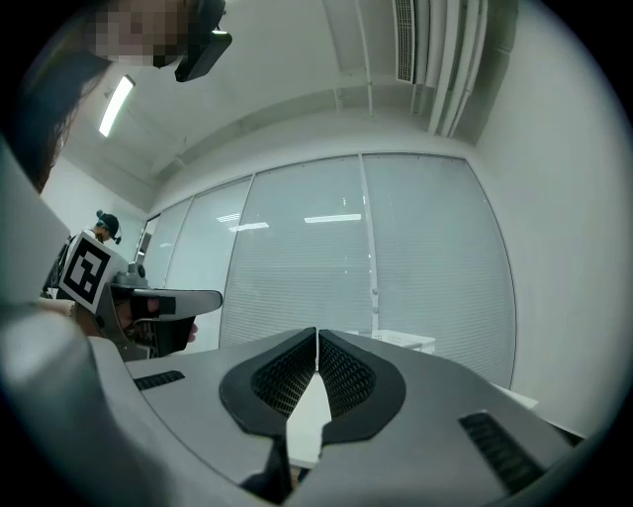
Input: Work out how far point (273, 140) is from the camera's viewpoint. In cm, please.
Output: 152.5 cm
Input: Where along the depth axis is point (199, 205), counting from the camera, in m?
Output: 1.473 m
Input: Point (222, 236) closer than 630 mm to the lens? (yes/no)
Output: no
